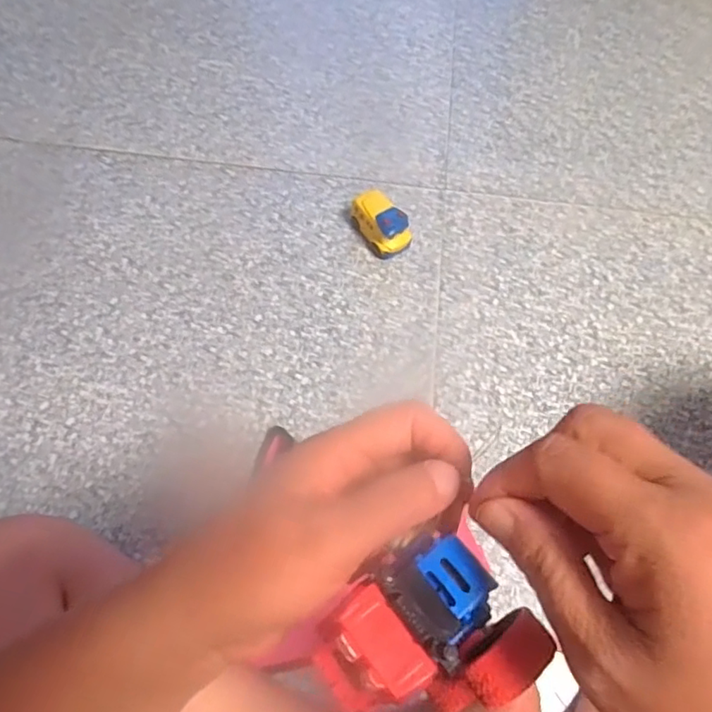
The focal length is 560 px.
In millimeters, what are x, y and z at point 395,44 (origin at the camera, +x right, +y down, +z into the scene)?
(71, -569, 1020)

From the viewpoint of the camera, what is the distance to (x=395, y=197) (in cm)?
85.7

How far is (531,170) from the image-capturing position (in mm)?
884

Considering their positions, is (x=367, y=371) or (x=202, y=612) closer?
(x=202, y=612)

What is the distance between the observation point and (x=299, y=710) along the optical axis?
46.6 centimetres

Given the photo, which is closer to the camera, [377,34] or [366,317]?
[366,317]

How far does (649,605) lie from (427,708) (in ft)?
1.298

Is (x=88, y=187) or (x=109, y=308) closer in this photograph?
(x=109, y=308)

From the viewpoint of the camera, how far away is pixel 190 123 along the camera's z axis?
0.905 m

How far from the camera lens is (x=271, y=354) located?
711 millimetres

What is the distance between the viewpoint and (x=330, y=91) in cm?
95.3

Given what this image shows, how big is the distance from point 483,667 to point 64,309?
0.703 meters

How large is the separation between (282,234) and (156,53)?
18.52 inches

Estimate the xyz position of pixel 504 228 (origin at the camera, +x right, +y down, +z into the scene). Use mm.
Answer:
(219, -188, 826)

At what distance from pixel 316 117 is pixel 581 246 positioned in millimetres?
470

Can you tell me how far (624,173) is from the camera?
895 millimetres

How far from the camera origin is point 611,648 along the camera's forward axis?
0.541ft

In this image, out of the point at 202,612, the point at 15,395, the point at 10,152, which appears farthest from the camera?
the point at 10,152

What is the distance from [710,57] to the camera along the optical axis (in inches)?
40.43

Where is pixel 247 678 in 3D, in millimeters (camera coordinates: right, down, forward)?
(-88, 261, 453)

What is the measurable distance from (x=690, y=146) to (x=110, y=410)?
3.203ft

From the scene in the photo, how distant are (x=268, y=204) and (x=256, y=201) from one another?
0.058 feet

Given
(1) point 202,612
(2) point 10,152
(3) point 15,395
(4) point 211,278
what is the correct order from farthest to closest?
(2) point 10,152
(4) point 211,278
(3) point 15,395
(1) point 202,612
